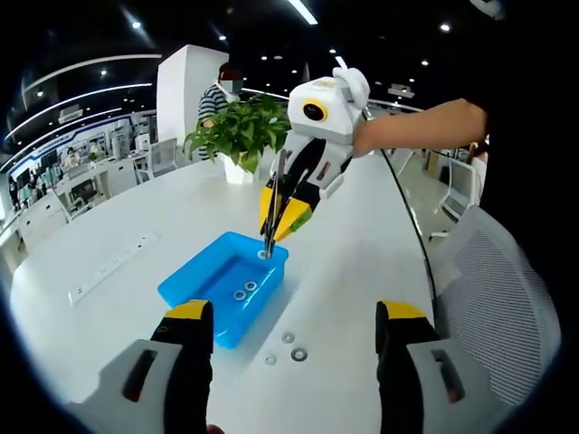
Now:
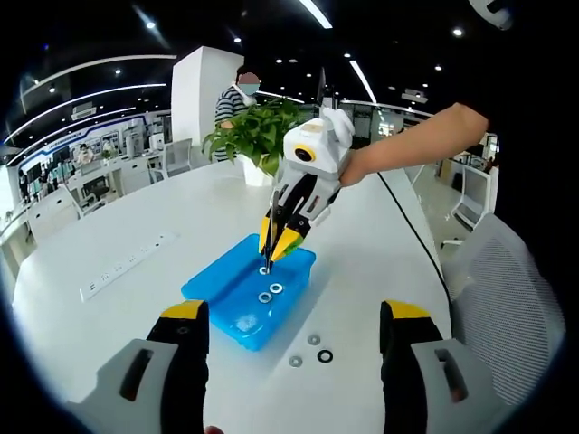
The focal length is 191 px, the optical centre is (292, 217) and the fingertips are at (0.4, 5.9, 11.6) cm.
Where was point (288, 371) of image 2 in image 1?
[262, 369]
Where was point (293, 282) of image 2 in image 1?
[267, 281]
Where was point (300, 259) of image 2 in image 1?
[276, 256]
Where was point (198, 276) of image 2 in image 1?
[174, 275]
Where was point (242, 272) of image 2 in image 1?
[218, 270]
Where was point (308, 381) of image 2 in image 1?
[283, 379]
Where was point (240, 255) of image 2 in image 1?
[216, 253]
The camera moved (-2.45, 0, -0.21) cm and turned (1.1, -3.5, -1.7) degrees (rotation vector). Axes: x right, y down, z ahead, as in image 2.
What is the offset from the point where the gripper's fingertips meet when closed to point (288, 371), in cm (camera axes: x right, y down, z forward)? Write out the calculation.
Match in image 1: (262, 369)
Lens distortion: too large to triangulate
Depth by eye ≈ 16.4 cm
Right of the camera ≈ -0.5 cm
Down from the camera ≈ 17.4 cm
From the fingertips = (right, down, depth) − fingertips = (-0.5, 17.4, 16.4) − (0.4, 5.9, 11.6) = (-0.9, 11.5, 4.8) cm
If I closed now, would that point be between the fingertips? no
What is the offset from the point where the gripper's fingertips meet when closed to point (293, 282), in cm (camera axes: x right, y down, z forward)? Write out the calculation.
Match in image 1: (267, 281)
Lens distortion: too large to triangulate
Depth by eye ≈ 23.5 cm
Right of the camera ≈ 0.1 cm
Down from the camera ≈ 8.4 cm
From the fingertips = (right, down, depth) − fingertips = (0.1, 8.4, 23.5) − (0.4, 5.9, 11.6) = (-0.3, 2.5, 11.9) cm
If I closed now, would that point be between the fingertips? no
